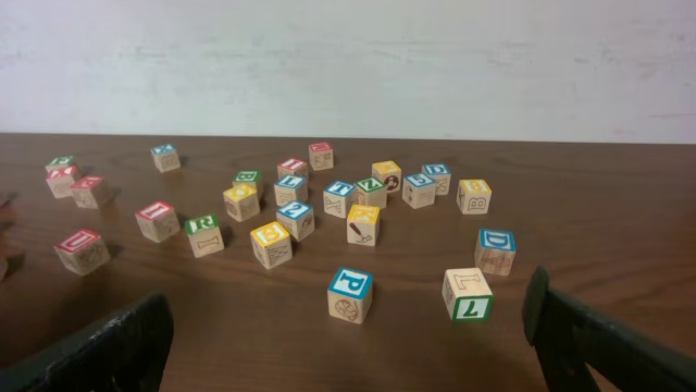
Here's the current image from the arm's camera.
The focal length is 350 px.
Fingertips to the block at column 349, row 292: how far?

Approximately 7.6 in

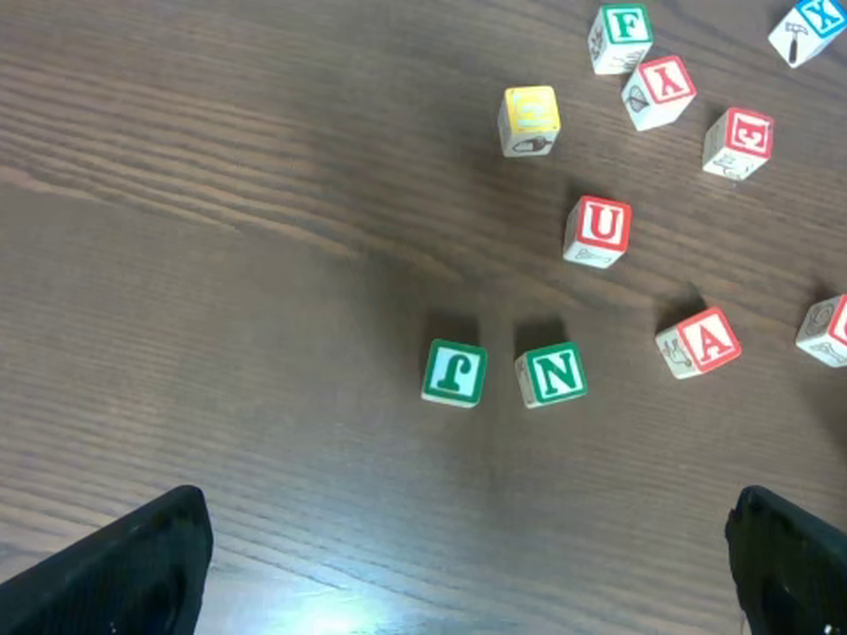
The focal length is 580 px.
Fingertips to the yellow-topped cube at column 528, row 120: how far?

Approximately 11.5 in

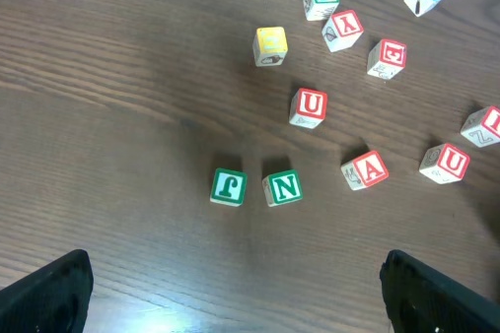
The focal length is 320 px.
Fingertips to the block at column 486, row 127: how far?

Approximately 14.9 in

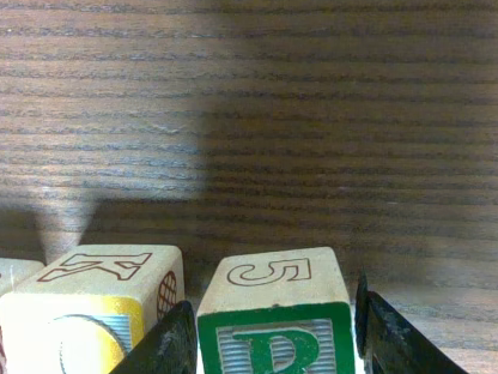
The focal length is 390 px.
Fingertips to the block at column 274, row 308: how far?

Approximately 0.8 in

